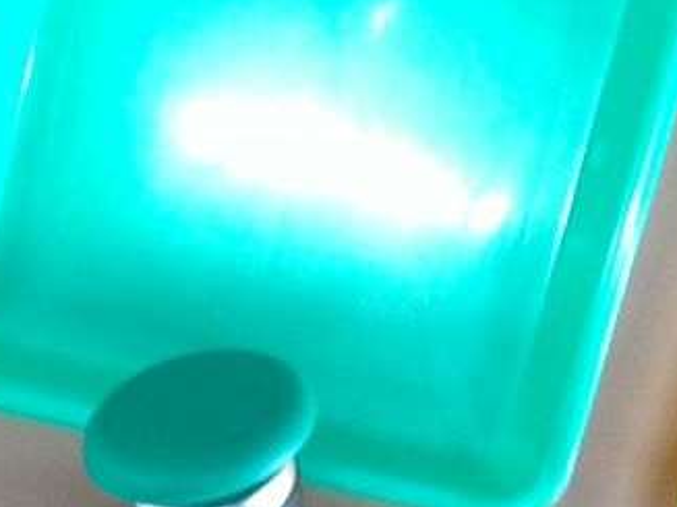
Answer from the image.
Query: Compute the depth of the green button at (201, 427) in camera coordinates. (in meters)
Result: Looks like 0.133 meters.
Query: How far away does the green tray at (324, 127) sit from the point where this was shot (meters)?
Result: 0.306 meters from the camera.
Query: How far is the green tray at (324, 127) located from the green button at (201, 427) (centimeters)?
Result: It's about 19.0 centimeters.
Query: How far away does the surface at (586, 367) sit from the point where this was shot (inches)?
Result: Depth: 11.6 inches.
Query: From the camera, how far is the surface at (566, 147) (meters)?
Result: I'd say 0.311 meters.
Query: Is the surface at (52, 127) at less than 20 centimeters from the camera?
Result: no
